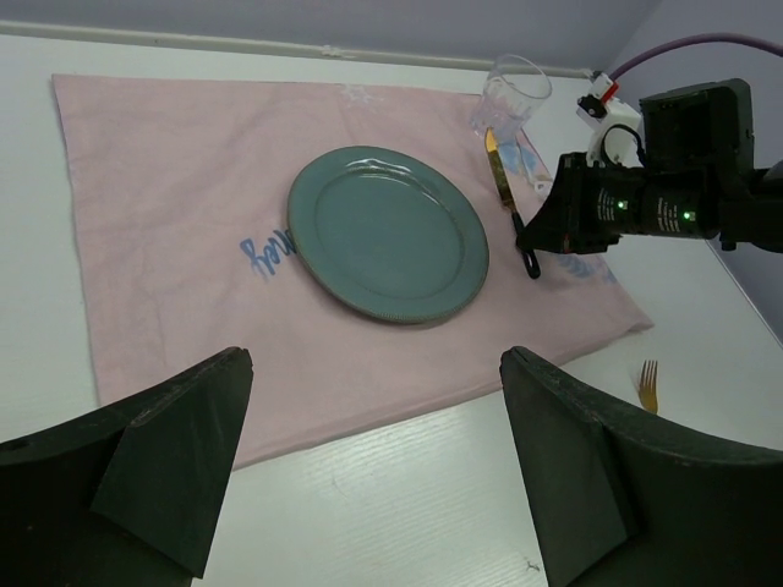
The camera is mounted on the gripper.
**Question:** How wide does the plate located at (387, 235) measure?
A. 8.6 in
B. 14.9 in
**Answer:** A

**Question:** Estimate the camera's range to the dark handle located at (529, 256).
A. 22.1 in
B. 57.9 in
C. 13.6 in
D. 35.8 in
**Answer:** A

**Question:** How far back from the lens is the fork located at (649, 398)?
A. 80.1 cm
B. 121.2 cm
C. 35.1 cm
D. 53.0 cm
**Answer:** D

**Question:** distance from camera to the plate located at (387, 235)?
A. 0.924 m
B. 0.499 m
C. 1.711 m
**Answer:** B

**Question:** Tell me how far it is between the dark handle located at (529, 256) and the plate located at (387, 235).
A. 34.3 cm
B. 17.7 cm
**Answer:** B

